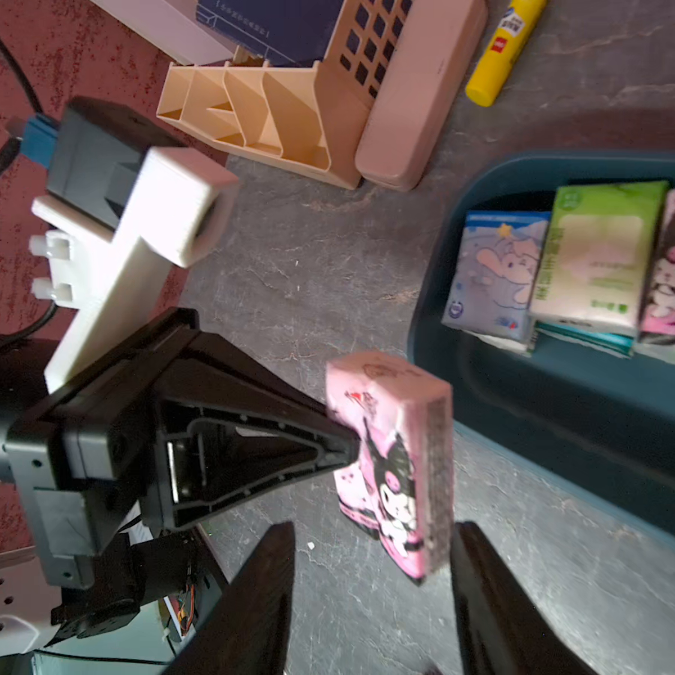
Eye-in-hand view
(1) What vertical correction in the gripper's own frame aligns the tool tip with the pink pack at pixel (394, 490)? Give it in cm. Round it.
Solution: down: 2 cm
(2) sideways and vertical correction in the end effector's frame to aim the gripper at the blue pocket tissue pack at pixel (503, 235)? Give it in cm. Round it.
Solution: right: 8 cm and up: 3 cm
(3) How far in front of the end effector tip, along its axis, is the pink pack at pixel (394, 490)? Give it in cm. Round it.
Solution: 4 cm
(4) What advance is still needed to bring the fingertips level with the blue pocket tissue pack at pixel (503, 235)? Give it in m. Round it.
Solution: 0.17 m
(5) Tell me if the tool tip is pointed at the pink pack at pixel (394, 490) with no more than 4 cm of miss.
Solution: yes
